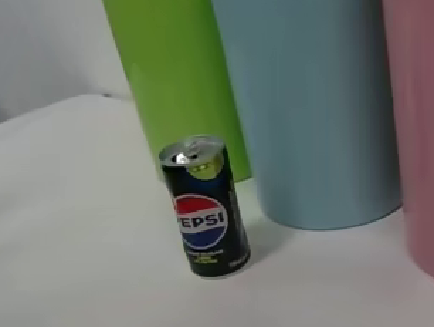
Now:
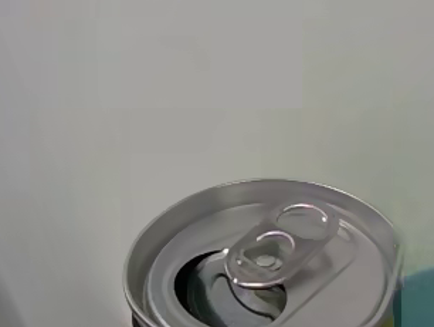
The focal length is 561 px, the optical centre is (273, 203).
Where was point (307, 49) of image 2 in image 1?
out of view
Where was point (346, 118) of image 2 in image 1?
out of view
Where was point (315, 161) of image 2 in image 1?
out of view
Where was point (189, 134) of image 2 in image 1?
out of view
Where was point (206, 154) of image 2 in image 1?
out of view
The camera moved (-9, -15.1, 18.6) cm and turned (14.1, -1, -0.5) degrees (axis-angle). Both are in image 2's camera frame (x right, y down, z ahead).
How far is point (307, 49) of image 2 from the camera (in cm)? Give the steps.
Match in image 1: out of view, so can't triangulate
Estimated depth ≈ 44.5 cm
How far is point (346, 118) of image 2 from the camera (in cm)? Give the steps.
Match in image 1: out of view, so can't triangulate
Estimated depth ≈ 43.8 cm
